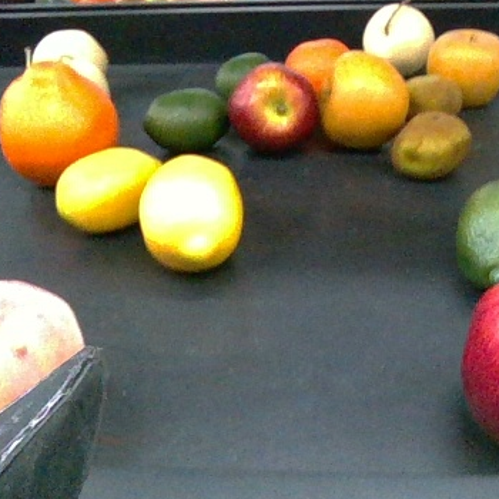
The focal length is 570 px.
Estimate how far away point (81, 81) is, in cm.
47.9
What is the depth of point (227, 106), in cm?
54.4
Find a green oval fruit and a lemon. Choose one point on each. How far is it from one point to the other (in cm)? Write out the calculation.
Green oval fruit: at (188, 117), depth ≈ 51.4 cm
Lemon: at (191, 207), depth ≈ 36.5 cm
Gap across the image ≈ 9.5 cm
Depth gap = 51.4 - 36.5 = 14.9 cm
Total distance = √(gap across the image² + depth gap²) = √(9.5² + 14.9²) = 17.7 cm
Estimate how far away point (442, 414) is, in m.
0.28
